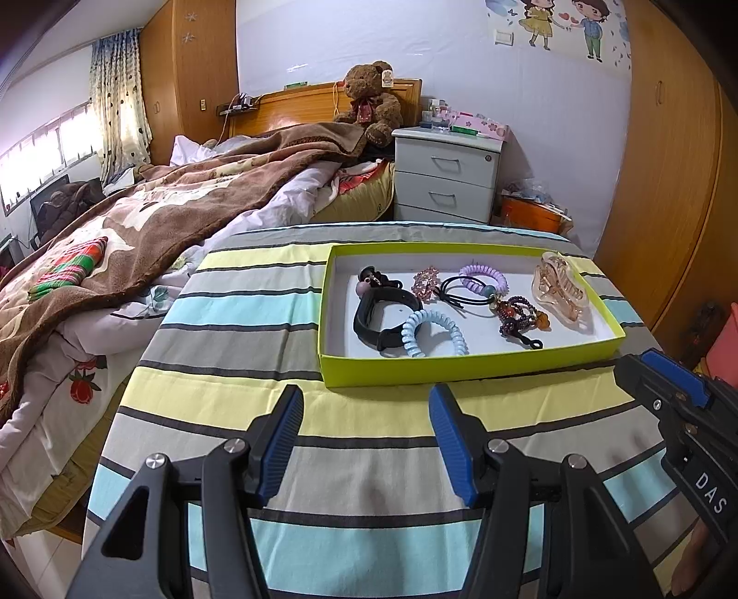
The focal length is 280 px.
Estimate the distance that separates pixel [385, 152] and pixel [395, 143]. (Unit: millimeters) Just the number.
59
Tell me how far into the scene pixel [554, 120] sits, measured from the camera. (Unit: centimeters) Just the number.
86.7
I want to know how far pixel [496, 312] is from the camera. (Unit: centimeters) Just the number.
24.5
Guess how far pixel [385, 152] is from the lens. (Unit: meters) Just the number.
1.027
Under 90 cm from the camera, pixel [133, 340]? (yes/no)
Yes.
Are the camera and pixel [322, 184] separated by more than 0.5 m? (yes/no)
Yes.
